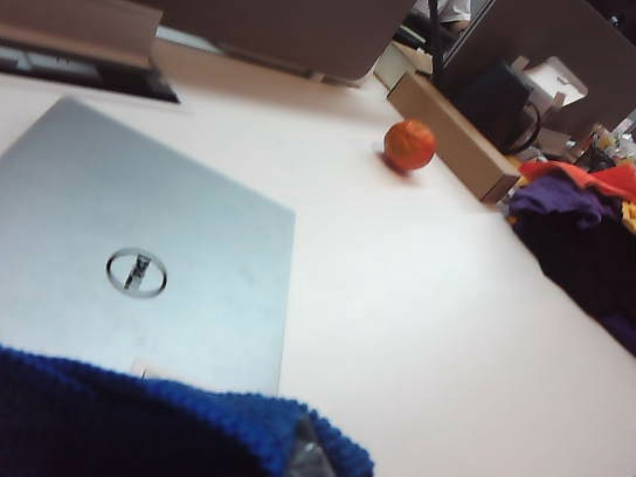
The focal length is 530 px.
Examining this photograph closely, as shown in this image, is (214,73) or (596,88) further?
(596,88)

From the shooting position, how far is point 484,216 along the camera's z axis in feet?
2.868

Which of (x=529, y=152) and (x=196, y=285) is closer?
(x=196, y=285)

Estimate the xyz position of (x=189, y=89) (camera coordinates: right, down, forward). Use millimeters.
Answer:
(-153, -179, 640)

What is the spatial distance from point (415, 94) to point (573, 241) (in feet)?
1.303

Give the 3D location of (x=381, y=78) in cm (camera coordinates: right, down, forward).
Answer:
(13.5, -33.7, 110.9)

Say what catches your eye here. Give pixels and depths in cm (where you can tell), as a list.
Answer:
- cardboard box (456,137): 94.2 cm
- laptop lid (117,248): 37.6 cm
- rag (129,435)

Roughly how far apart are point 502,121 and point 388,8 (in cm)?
32.4

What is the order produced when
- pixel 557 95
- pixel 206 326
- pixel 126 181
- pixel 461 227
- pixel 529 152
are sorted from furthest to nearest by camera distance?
pixel 529 152
pixel 557 95
pixel 461 227
pixel 126 181
pixel 206 326

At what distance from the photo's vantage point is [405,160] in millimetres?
791

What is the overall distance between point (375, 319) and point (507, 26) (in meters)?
0.779

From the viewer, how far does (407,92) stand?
3.365 feet

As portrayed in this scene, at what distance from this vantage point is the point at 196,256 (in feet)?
1.356

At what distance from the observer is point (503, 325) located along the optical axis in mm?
644

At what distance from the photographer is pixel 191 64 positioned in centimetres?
68.9

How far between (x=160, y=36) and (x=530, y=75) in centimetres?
79.5

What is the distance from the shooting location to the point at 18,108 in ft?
1.493

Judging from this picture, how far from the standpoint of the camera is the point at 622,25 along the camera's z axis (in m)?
1.619
